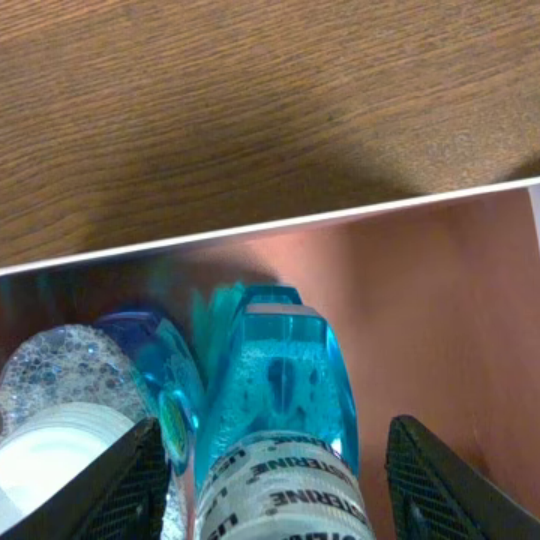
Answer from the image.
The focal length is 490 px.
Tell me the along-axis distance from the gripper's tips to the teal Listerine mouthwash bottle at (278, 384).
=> 0.8 cm.
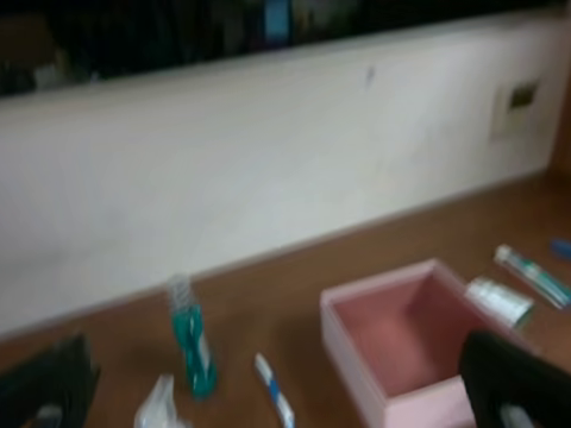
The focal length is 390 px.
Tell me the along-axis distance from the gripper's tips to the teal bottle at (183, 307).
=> 31.1 cm.
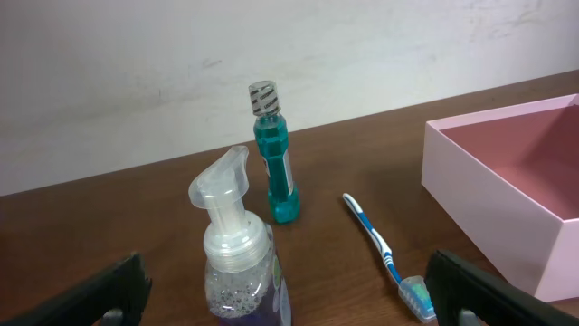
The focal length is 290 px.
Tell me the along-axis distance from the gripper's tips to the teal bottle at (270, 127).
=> 23.8 cm.
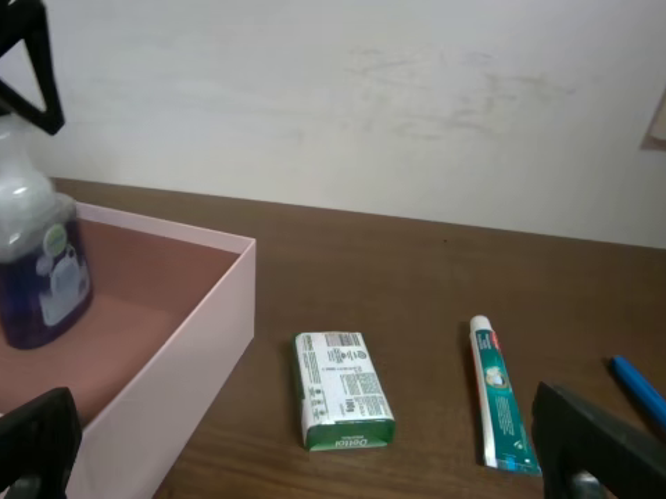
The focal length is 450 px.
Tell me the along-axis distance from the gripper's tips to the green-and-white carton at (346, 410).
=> 14.2 cm.
